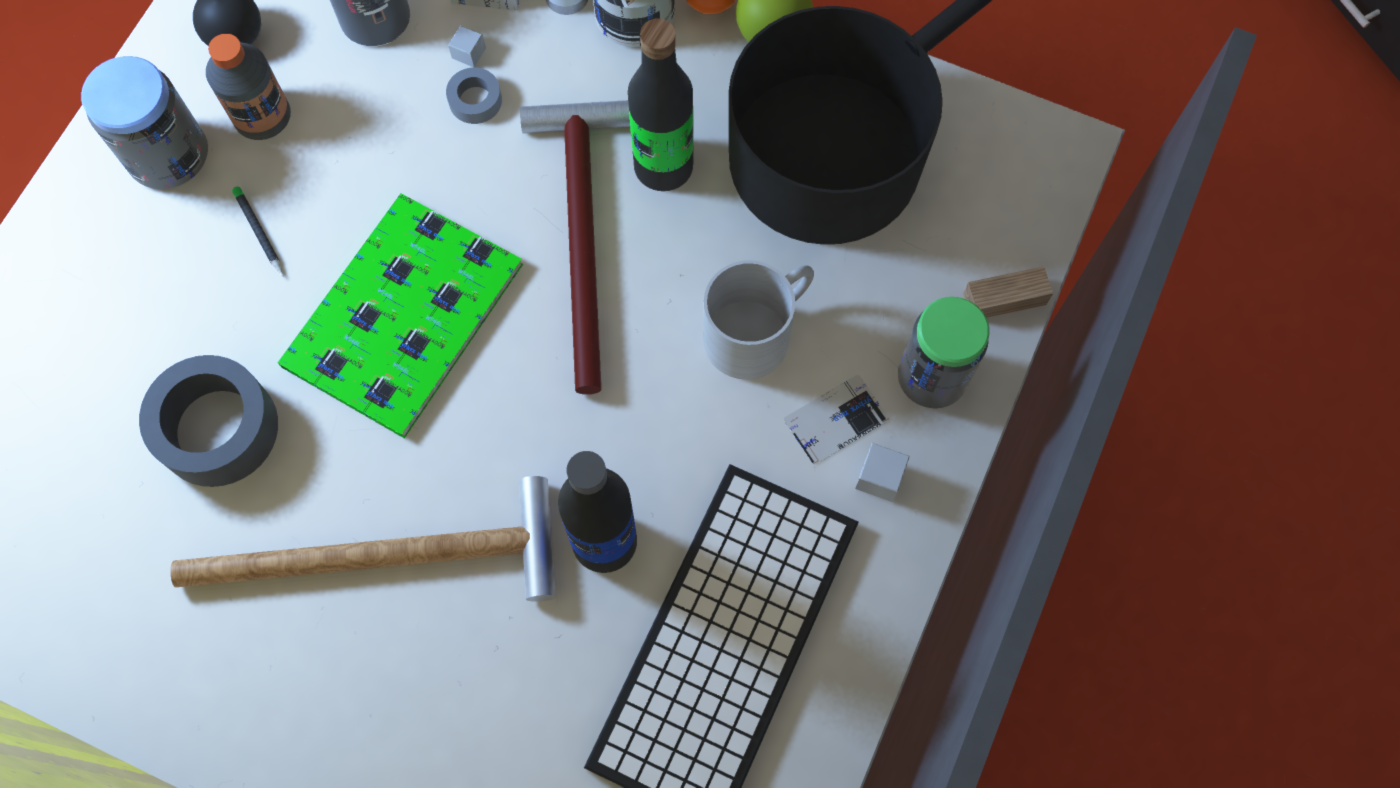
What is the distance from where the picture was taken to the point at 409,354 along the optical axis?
4.412ft

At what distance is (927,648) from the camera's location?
5.516 ft

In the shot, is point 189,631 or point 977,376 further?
point 977,376

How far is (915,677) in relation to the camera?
167.6 cm

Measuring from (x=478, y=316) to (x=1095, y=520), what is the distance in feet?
3.213

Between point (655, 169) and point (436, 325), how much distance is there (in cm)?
25.9

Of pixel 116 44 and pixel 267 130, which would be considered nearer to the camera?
pixel 267 130

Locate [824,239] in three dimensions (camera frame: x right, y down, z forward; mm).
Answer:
(122, -151, 1387)

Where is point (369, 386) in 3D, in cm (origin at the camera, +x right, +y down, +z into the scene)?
(-31.1, -0.7, 133.4)

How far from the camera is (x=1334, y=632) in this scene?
74.22 inches

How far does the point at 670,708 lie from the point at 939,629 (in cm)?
49.8

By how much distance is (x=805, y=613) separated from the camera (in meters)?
1.260

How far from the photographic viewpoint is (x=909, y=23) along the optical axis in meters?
2.198

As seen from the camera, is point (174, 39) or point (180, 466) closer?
point (180, 466)

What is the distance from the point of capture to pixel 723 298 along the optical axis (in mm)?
1351

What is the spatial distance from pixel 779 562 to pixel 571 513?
0.746ft

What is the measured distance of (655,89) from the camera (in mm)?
1261

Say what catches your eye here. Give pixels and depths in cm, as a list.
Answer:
- keyboard (724, 640): 125.5 cm
